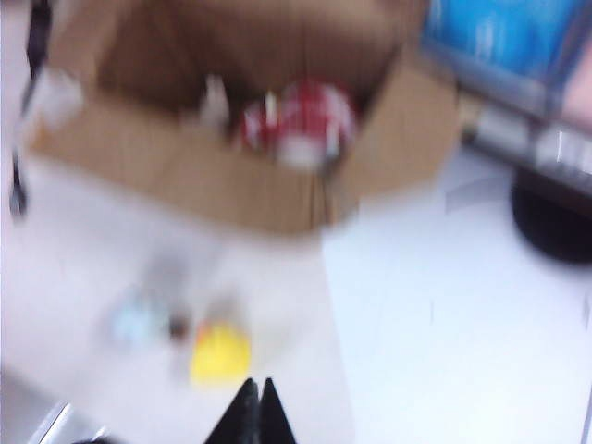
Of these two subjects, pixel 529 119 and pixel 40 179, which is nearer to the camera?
pixel 529 119

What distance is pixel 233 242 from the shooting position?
37.9 cm

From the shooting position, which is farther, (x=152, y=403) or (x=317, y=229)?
(x=152, y=403)

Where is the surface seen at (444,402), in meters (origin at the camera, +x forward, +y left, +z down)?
(0.329, -0.111, 0.142)

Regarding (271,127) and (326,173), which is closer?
(326,173)

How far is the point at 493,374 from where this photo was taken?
0.339 meters

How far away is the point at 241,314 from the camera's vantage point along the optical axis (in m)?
0.354

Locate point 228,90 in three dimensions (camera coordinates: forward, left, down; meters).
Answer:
(0.409, 0.071, -0.127)

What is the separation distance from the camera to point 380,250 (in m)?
0.379

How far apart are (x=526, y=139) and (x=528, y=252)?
0.336 feet

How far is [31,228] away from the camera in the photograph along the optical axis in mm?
380

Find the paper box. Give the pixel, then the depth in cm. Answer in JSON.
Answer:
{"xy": [184, 180], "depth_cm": 26.3}

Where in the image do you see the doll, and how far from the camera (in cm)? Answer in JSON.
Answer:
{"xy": [302, 125], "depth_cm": 29.0}

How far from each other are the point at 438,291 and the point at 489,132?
147 mm

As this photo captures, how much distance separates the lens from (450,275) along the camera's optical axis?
1.217 ft

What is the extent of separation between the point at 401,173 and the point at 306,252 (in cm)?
14.4

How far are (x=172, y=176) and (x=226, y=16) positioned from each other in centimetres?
13.9

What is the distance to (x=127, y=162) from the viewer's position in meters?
0.265

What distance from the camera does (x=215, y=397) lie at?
0.327 meters
